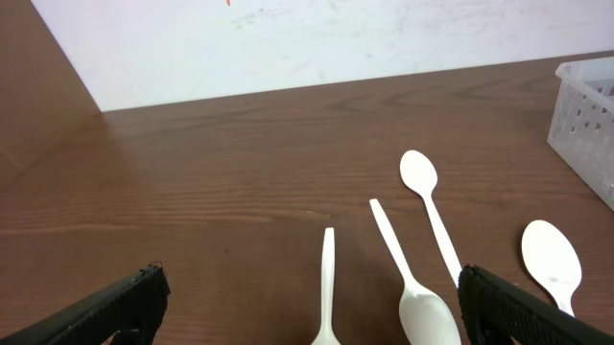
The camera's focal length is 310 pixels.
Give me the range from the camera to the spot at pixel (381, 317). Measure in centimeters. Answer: around 23.7 cm
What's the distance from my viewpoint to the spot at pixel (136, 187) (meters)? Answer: around 0.425 m
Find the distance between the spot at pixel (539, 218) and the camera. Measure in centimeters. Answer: around 28.5 cm
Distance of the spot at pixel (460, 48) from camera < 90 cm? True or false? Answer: true
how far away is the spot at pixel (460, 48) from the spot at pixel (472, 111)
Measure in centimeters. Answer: around 15.3 cm
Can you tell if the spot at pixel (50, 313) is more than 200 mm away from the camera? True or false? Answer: true
